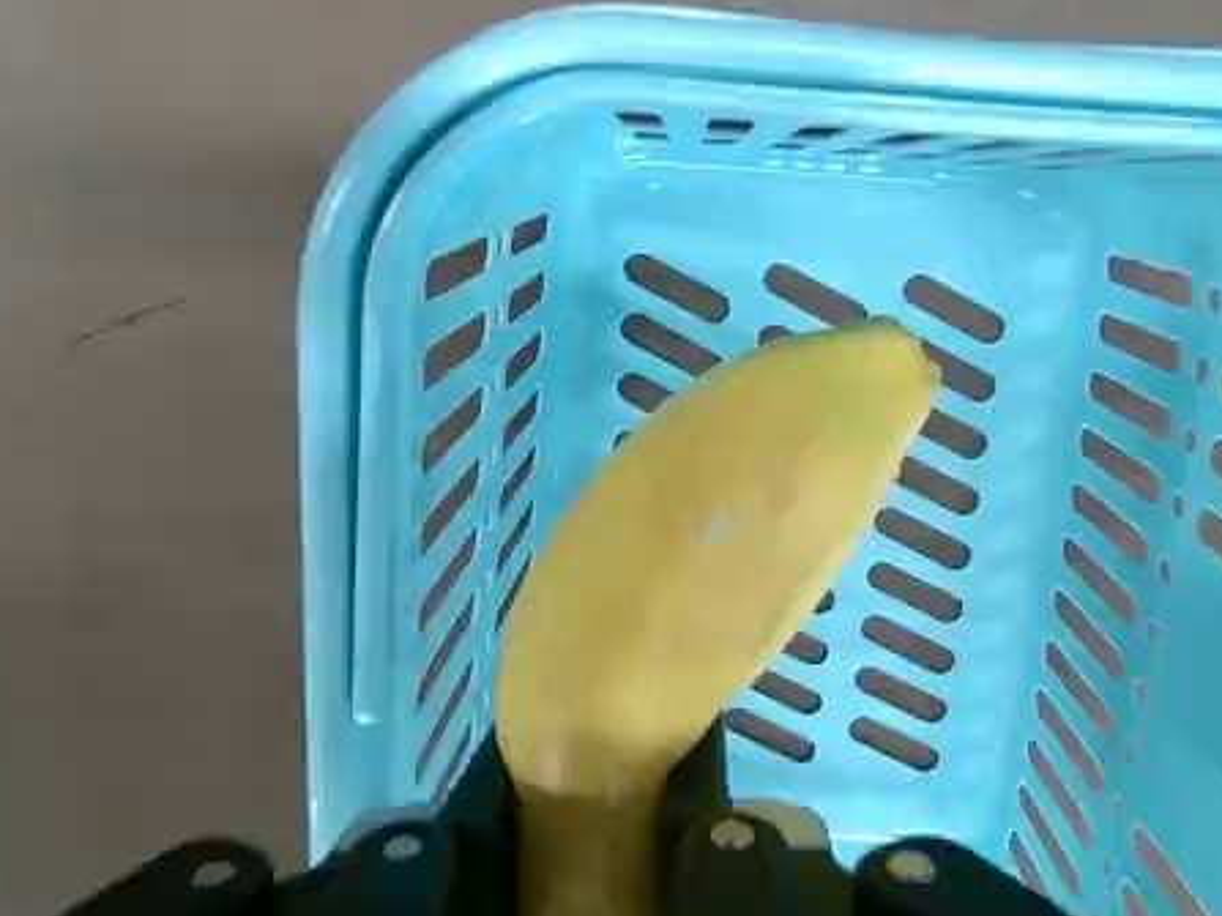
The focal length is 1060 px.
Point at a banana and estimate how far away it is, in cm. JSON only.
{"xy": [725, 518], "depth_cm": 13.4}
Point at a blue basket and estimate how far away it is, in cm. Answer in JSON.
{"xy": [1155, 641], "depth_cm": 25.8}
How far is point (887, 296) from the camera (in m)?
0.31
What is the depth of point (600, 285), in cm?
31.2
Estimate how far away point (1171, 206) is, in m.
0.24
